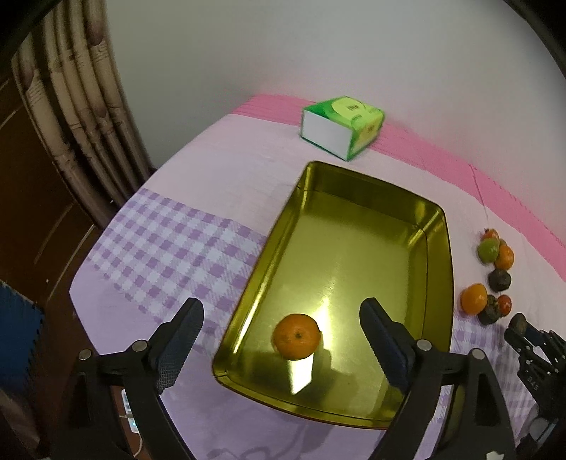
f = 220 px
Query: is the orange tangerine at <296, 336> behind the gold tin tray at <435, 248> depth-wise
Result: no
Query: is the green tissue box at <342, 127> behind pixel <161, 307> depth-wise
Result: yes
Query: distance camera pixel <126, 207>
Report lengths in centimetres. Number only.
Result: 25.2
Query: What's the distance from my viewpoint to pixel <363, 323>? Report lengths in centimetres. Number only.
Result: 9.9
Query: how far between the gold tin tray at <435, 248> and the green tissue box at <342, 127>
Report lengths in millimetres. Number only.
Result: 206
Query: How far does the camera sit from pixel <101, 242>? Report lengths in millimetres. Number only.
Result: 221
